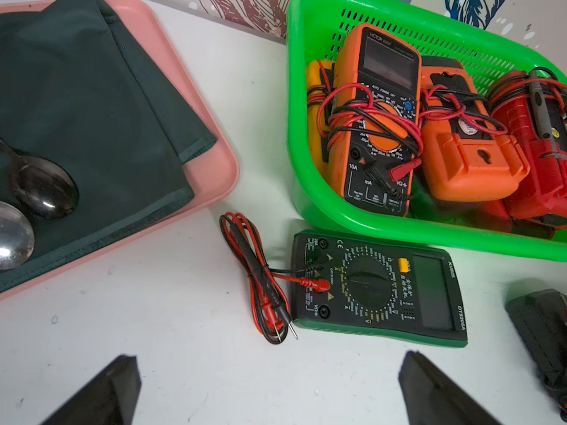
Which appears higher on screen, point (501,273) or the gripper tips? point (501,273)
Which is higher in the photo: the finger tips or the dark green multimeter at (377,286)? the dark green multimeter at (377,286)
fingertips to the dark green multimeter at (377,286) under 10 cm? no
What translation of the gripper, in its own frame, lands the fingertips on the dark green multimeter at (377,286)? right 9.5 cm, down 8.3 cm, forward 12.9 cm
